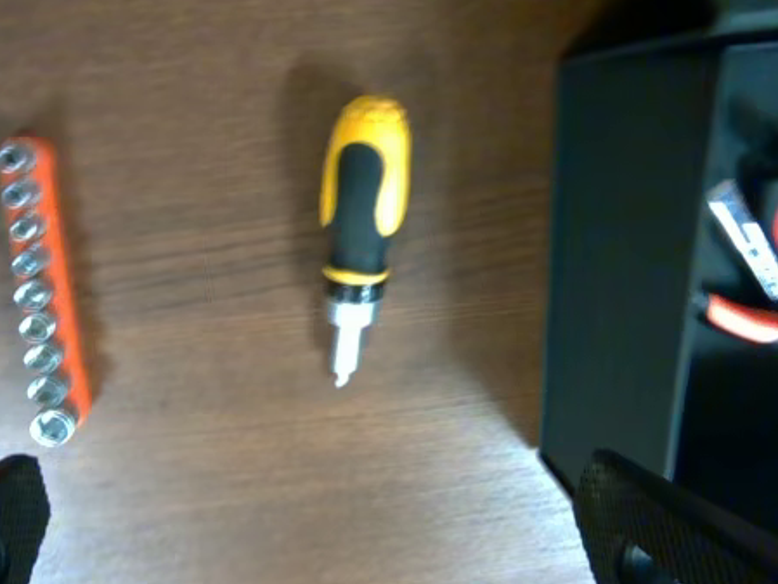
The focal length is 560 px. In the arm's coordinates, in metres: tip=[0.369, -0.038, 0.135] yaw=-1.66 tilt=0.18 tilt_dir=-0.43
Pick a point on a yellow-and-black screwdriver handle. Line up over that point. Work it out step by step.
Yellow-and-black screwdriver handle: at (366, 177)
Going straight down, the gripper lands at: (292, 266)
Gap right in the image: about 0.026 m
Gap up in the image: about 0.039 m
Image right, in the arm's axes = (cos(yaw), sin(yaw)) = (cos(-1.66), sin(-1.66)) = (-0.089, -0.996)
Image up, in the arm's axes = (-sin(yaw), cos(yaw)) = (0.996, -0.089)
Move = gap right * image right + gap up * image up = 0.026 * (-0.089, -0.996) + 0.039 * (0.996, -0.089) = (0.037, -0.029) m
New position = tip + move = (0.369, -0.038) + (0.037, -0.029) = (0.406, -0.067) m
Length of the move = sqrt(0.037^2 + (-0.029)^2) = 0.047 m
Already lined up (within 0.02 m)? 0.047 >= 0.02, so no
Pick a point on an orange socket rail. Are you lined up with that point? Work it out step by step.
Orange socket rail: at (58, 389)
Going straight down, the gripper lands at: (292, 266)
Gap right in the image: about -0.094 m
Gap up in the image: about -0.045 m
Image right, in the arm's axes = (cos(yaw), sin(yaw)) = (cos(-1.66), sin(-1.66)) = (-0.089, -0.996)
Image up, in the arm's axes = (-sin(yaw), cos(yaw)) = (0.996, -0.089)
Move = gap right * image right + gap up * image up = -0.094 * (-0.089, -0.996) + (-0.045) * (0.996, -0.089) = (-0.036, 0.098) m
New position = tip + move = (0.369, -0.038) + (-0.036, 0.098) = (0.333, 0.060) m
Length of the move = sqrt((-0.036)^2 + 0.098^2) = 0.104 m
Lined up (within 0.02 m)? 0.104 >= 0.02, so no
